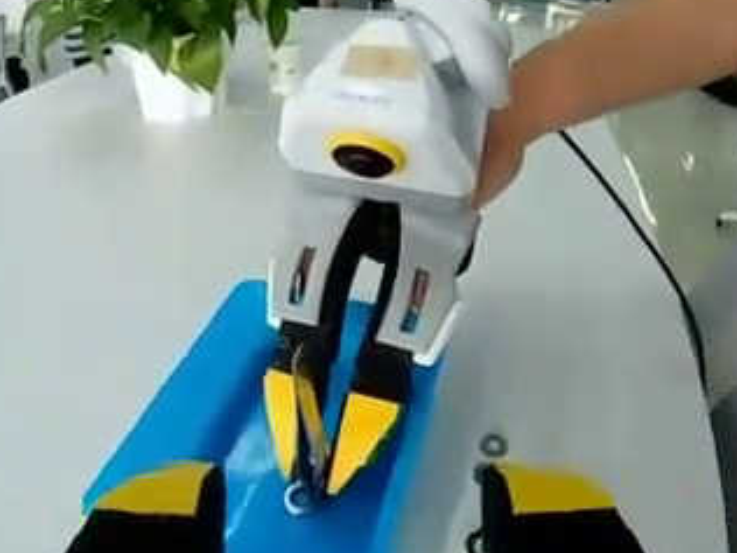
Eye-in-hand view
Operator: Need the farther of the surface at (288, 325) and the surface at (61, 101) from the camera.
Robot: The surface at (61, 101).
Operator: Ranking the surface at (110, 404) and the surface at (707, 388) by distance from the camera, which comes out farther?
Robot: The surface at (707, 388).
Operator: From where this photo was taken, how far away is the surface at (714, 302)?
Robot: 33.0 cm.
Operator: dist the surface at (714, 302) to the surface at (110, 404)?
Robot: 44.8 cm.
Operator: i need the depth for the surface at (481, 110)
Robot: 17.7 cm.
